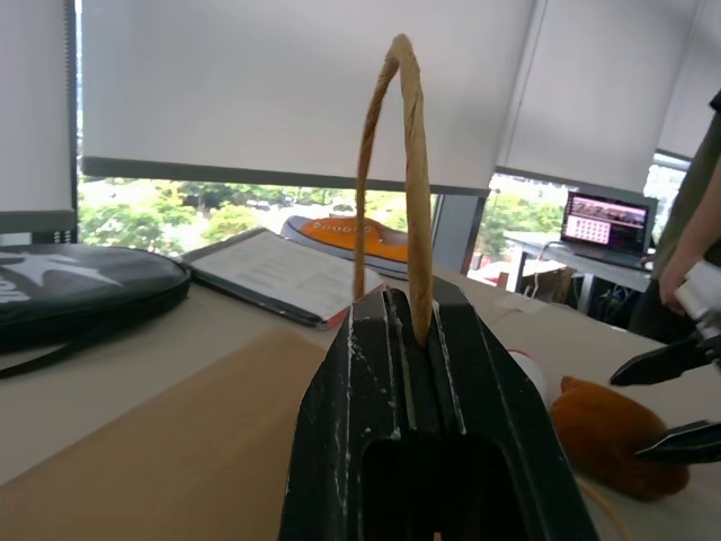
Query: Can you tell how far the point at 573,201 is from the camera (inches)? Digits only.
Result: 58.2
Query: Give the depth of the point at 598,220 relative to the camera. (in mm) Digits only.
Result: 1470
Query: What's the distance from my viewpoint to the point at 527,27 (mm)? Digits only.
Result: 1203
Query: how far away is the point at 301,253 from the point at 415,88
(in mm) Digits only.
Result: 594
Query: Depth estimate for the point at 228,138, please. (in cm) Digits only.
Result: 73.3
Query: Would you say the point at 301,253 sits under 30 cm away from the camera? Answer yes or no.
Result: No.
